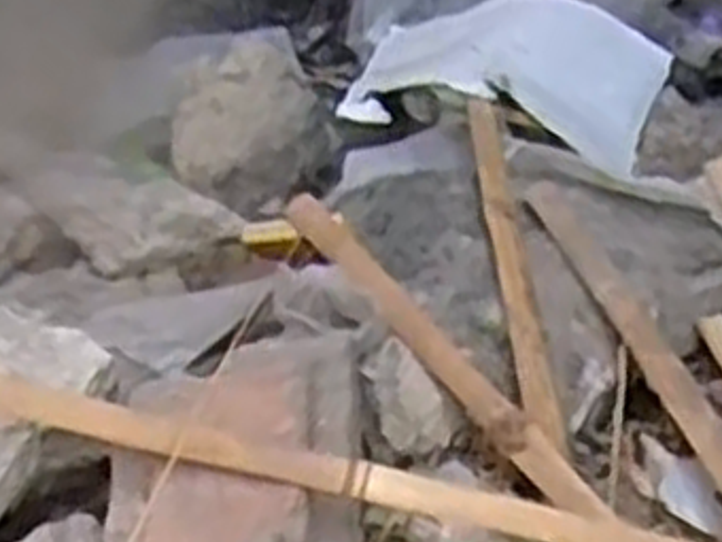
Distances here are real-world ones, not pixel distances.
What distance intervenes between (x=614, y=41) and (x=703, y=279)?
1.107 ft

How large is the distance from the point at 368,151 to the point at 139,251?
246mm

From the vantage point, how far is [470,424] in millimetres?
1105

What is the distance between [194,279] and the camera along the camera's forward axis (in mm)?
1210

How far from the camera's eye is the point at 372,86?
138.3 centimetres

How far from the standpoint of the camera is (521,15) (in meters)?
1.391

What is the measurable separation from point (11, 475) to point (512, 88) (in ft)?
1.853

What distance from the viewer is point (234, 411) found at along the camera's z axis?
970 millimetres

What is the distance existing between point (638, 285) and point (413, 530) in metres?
0.282

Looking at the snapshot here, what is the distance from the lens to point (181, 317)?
45.46 inches

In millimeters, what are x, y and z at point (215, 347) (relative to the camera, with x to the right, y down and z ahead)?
(-106, 56, 1135)

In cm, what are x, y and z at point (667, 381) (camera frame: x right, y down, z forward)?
(21.3, 7.7, 109.3)

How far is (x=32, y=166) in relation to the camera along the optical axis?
4.362ft

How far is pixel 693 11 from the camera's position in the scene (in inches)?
61.57

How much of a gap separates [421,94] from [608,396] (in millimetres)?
354

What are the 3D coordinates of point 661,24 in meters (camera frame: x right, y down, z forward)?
(0.288, -0.236, 1.516)

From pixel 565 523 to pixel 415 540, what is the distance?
10.3 centimetres

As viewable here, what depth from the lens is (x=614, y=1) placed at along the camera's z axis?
1.595m
